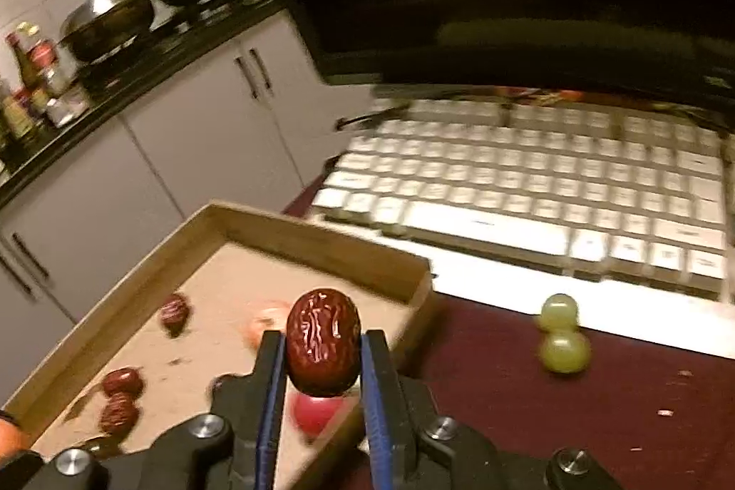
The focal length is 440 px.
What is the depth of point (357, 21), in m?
0.342
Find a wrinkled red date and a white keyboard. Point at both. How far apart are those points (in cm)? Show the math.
Wrinkled red date: at (322, 332), depth ~ 11.4 cm
White keyboard: at (639, 217), depth ~ 20.2 cm
Difference in the image plane ~ 18.5 cm
Depth difference = 20.2 - 11.4 = 8.8 cm
Total distance = sqrt(difference in the image plane**2 + depth difference**2) = sqrt(18.5**2 + 8.8**2) = 20.5 cm
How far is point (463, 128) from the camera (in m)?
0.300
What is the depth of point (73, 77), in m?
1.108
